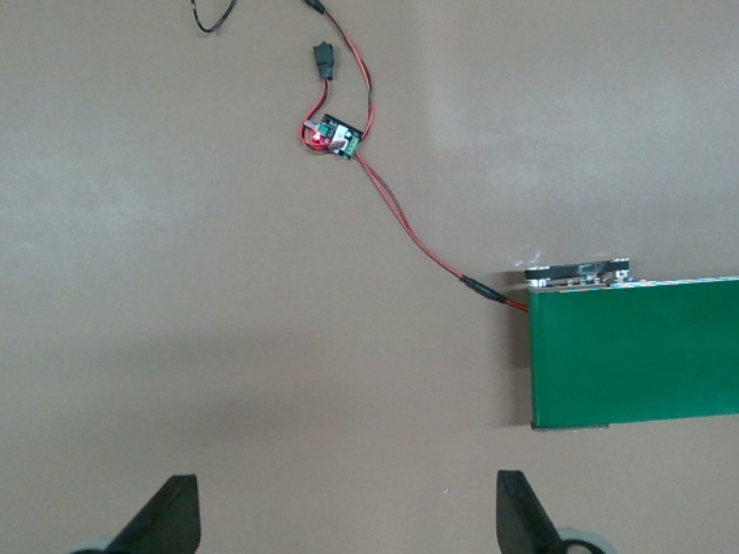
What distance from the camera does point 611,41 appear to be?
22.30 inches

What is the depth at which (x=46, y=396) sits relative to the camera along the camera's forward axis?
0.629m

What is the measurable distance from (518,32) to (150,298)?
52.8 cm

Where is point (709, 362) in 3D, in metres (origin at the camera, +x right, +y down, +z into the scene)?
(0.361, 0.091, 0.521)

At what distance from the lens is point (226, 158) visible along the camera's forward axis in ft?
1.956

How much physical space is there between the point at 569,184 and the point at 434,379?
279 mm

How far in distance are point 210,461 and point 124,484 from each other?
116 mm

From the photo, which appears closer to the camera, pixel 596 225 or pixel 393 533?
pixel 596 225

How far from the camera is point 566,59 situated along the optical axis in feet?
1.871

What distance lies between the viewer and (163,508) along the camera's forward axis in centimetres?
12.7

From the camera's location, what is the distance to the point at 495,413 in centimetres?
60.9

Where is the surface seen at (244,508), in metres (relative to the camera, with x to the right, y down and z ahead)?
(-0.158, 0.293, 0.632)

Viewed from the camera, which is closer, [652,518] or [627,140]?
[627,140]

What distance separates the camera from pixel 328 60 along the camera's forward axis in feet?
1.874

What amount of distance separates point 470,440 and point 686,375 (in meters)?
0.250

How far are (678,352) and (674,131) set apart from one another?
0.252 metres

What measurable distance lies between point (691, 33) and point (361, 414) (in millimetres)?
580

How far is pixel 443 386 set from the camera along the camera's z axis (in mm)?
609

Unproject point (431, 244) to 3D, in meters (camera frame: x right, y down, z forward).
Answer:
(0.073, -0.037, 0.595)

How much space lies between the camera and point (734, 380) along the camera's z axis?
520 mm
